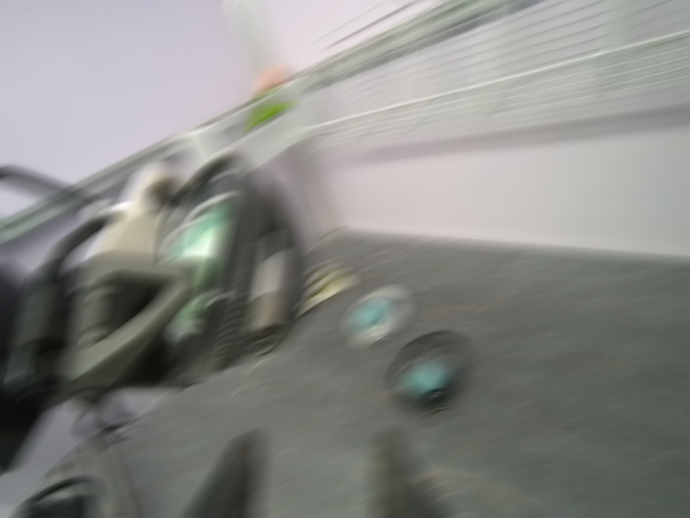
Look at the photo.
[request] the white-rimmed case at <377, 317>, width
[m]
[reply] 0.094
